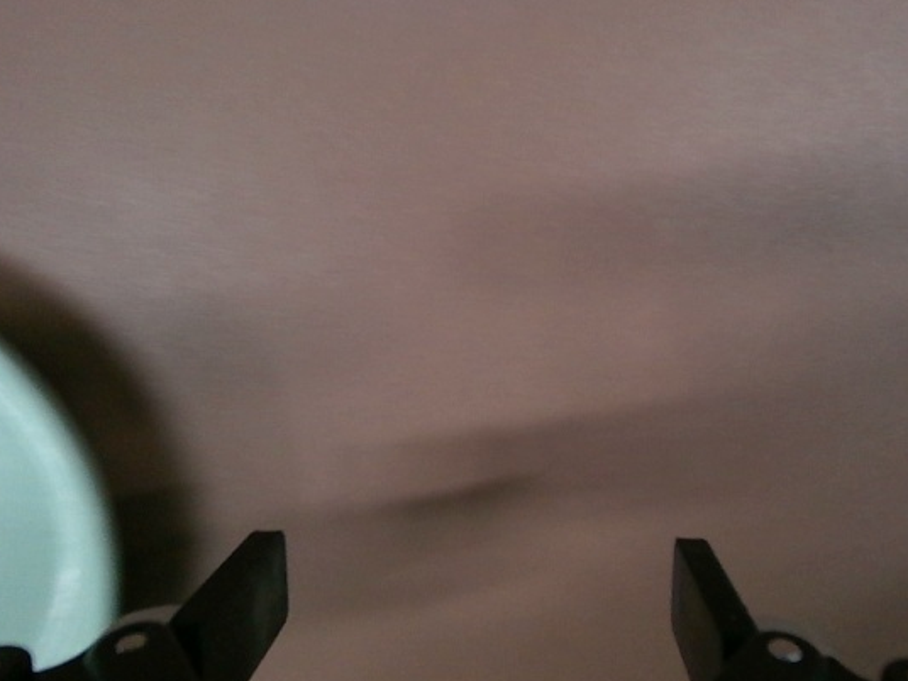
Q1. How far do I need to slide sideways to line up with the green plate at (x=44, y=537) in cm?
A1. Roughly 14.0 cm to the left.

Q2. find the forward offset of the green plate from the fingertips along the gripper's axis
Answer in cm.
A2. Estimated 4.0 cm.

